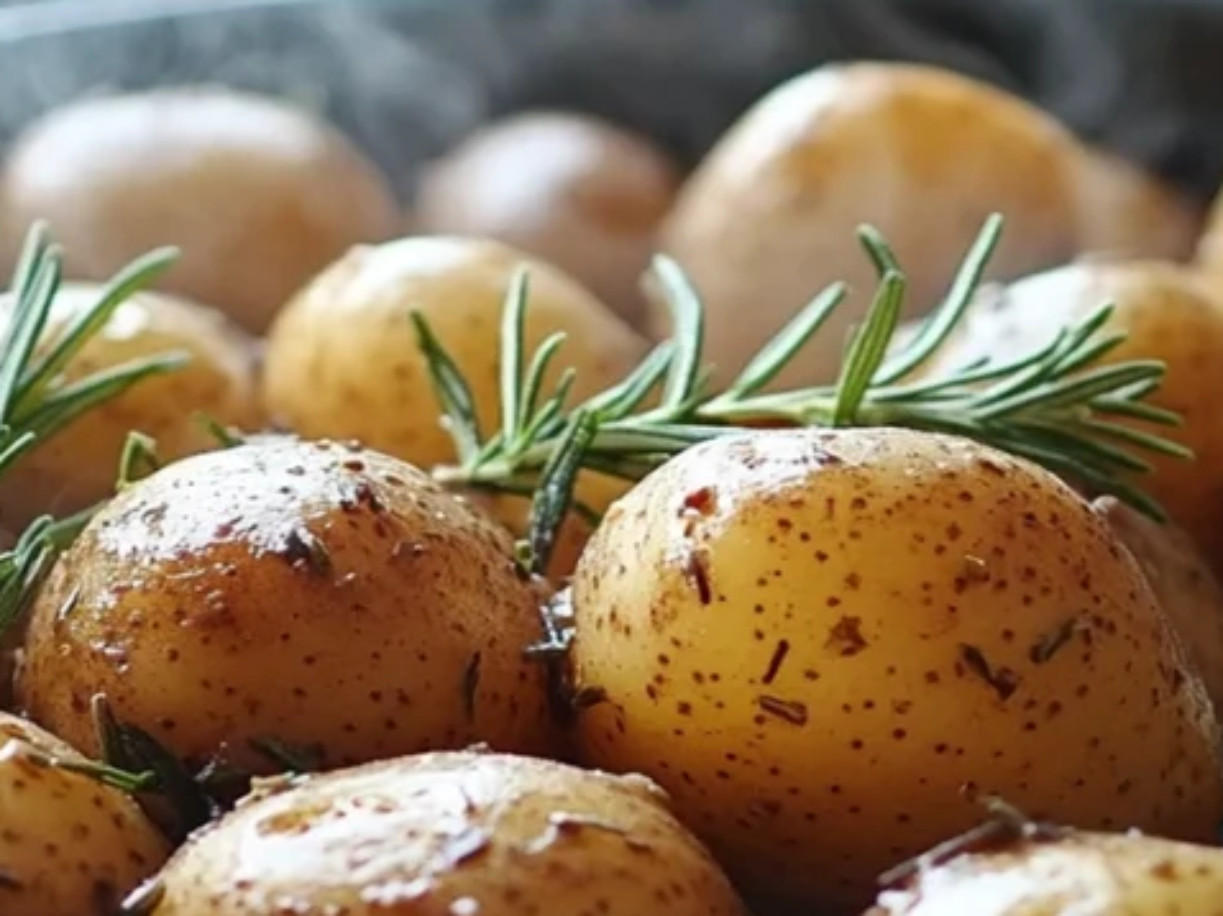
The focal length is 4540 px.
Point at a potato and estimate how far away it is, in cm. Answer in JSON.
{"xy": [881, 656], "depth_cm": 38.4}
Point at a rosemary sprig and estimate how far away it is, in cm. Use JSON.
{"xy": [868, 390], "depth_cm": 42.6}
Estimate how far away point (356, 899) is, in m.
0.36
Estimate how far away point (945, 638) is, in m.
0.38
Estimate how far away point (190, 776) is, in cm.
39.1
